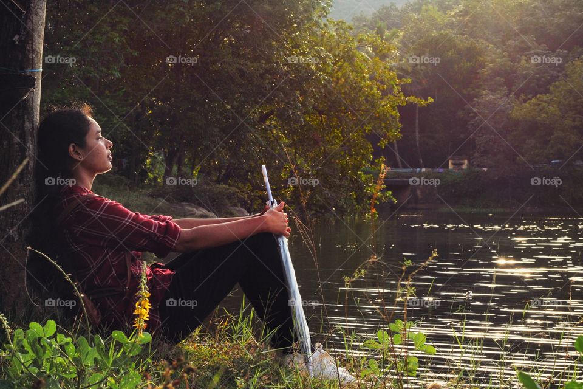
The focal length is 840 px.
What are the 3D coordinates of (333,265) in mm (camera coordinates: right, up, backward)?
(664, -1129, -13359)

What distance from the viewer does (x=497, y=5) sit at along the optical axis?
5400 centimetres

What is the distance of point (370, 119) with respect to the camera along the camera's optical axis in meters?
22.9

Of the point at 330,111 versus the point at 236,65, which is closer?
the point at 236,65

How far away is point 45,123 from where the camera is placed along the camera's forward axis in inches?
139

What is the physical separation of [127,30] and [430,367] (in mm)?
12637

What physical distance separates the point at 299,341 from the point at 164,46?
17253mm

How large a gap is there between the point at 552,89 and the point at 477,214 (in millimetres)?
9588

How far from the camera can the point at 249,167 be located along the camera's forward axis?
19.3 m

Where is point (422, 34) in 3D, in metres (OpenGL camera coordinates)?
(8.47, 10.31, -53.91)

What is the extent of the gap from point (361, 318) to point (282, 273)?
15.3 ft

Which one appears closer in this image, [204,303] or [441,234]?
[204,303]

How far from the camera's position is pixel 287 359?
11.3 ft

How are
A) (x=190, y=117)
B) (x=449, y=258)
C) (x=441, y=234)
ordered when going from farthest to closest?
(x=441, y=234) → (x=190, y=117) → (x=449, y=258)

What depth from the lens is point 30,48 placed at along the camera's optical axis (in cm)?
386

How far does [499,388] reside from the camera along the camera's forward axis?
3418 mm

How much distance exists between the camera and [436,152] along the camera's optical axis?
166 ft

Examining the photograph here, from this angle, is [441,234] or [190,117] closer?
[190,117]

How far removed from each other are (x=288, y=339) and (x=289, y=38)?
664 inches

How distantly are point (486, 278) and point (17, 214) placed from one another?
8972 millimetres

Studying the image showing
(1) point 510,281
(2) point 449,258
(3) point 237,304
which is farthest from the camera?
(2) point 449,258

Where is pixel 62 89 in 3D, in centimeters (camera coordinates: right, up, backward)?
(-382, 175, -1394)

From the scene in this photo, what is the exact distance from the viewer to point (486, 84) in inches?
1816
